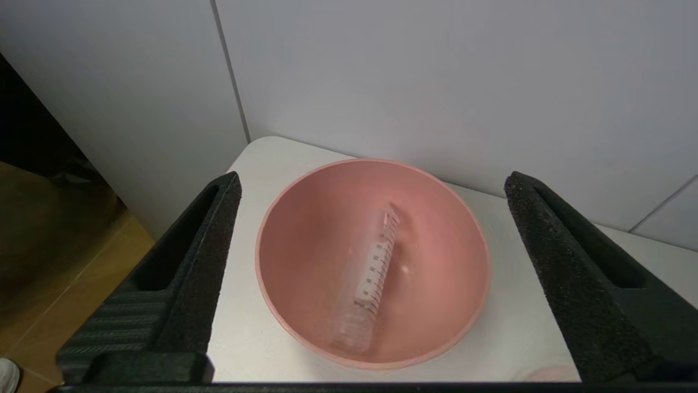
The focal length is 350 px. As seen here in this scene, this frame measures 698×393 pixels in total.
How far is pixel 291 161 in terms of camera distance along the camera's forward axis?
14.89 inches

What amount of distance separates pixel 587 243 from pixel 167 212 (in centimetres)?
75.1

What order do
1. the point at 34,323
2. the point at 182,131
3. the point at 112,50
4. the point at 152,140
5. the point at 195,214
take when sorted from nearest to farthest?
the point at 195,214
the point at 112,50
the point at 182,131
the point at 152,140
the point at 34,323

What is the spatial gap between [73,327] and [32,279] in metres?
0.247

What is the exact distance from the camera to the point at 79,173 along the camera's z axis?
3.961 feet

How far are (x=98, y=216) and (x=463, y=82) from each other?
138.8 centimetres

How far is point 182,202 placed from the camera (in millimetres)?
637

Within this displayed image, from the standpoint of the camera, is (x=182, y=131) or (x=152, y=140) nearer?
(x=182, y=131)

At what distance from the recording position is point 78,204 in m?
1.278

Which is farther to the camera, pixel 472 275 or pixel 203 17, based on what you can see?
pixel 203 17

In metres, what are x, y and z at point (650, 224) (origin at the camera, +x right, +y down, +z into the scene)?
(0.273, 0.027, 0.312)

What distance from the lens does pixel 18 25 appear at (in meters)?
0.398

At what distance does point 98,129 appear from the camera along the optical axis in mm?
529

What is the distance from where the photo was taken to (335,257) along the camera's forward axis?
0.961ft

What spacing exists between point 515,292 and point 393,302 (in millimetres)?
104

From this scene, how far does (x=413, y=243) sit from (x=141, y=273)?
0.770 feet

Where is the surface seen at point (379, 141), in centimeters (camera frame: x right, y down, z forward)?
(3.4, -5.3, 35.1)

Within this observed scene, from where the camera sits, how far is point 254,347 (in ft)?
0.866

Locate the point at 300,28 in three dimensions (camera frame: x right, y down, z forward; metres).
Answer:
(-0.036, -0.133, 0.282)

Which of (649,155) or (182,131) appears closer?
(649,155)

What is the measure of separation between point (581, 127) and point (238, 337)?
307 millimetres

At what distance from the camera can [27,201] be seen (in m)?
1.290

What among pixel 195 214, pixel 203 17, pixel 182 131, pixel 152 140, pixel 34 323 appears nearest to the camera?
pixel 195 214
